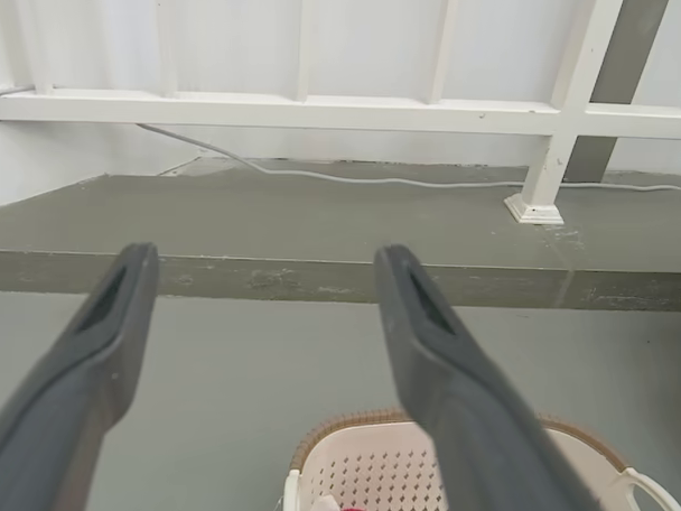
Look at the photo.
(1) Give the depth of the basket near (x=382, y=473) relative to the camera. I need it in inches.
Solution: Somewhere near 20.9 in.
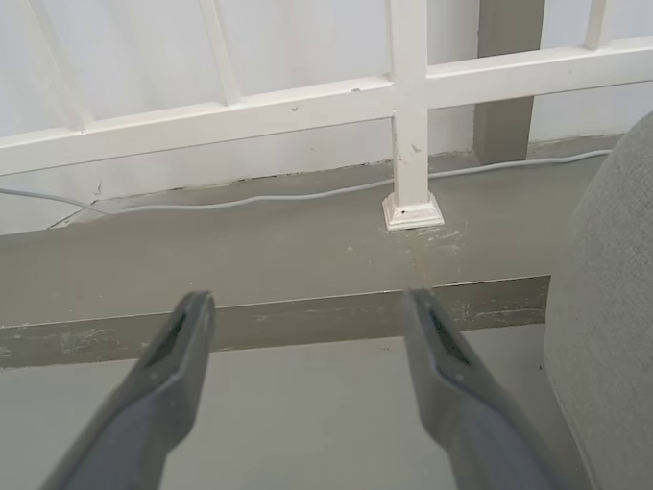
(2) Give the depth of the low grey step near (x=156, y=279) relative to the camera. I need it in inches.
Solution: Somewhere near 23.8 in.
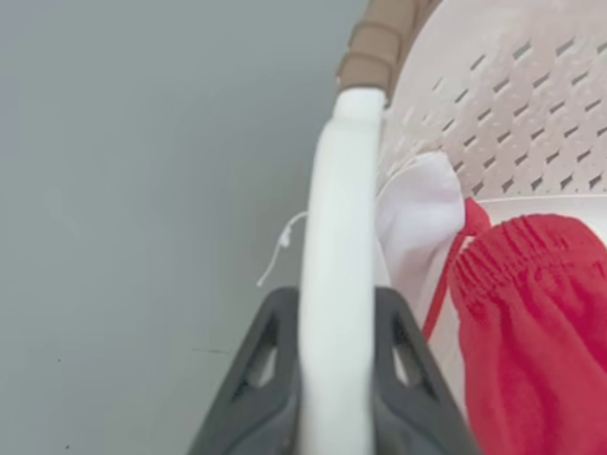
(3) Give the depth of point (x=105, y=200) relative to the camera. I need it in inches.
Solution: Somewhere near 9.9 in.
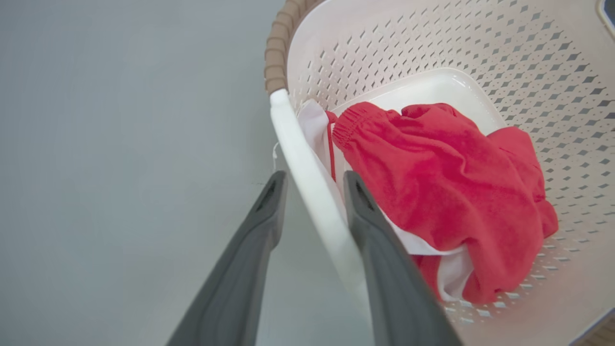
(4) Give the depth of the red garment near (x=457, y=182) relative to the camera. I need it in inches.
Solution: Somewhere near 5.4 in.
